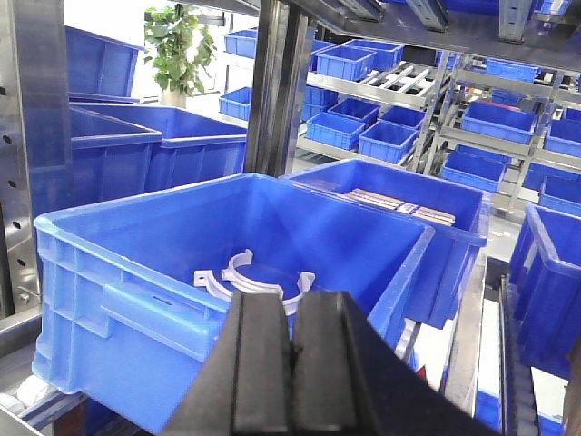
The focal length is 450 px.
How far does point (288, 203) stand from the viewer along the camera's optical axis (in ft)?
2.45

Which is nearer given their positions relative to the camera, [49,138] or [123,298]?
[123,298]

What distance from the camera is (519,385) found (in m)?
0.63

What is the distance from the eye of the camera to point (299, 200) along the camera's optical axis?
0.74 meters

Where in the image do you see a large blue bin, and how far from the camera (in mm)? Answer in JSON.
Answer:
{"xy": [91, 300], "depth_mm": 393}

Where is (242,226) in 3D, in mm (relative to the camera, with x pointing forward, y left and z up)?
(765, 80, -39)

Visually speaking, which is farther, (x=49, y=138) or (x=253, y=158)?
(x=253, y=158)

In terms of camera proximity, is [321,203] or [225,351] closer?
[225,351]

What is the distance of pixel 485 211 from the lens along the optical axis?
0.85 m

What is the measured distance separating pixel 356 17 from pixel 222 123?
0.47 m

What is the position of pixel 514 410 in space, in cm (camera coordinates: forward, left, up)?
(57.7, -28.9, -26.5)

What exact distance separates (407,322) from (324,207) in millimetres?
228

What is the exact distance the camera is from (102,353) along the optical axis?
403 mm

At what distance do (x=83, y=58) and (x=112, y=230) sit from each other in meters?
0.88

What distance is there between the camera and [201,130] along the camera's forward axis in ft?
4.25

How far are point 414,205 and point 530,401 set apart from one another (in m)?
0.56

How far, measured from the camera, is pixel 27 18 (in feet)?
1.48

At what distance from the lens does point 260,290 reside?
69.5cm
